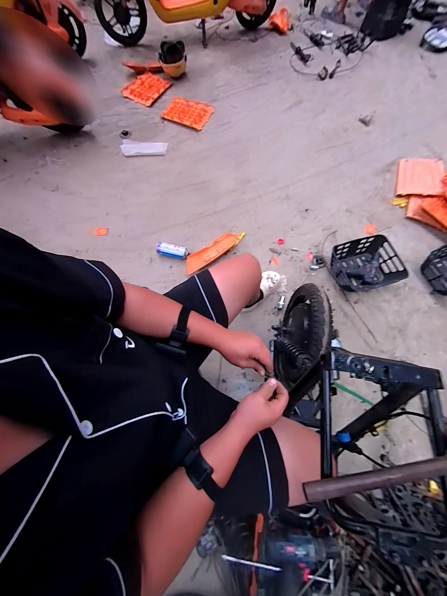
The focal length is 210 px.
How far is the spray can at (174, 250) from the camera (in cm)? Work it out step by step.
Edge pixels: (155, 247), (188, 254)
Actual span ≈ 19.0 cm
Span in pixels = √((188 - 155)² + (254 - 247)²) = 34 px
Depth = focal length × actual span / span in pixels = 210 × 19.0 / 34 = 117.4 cm
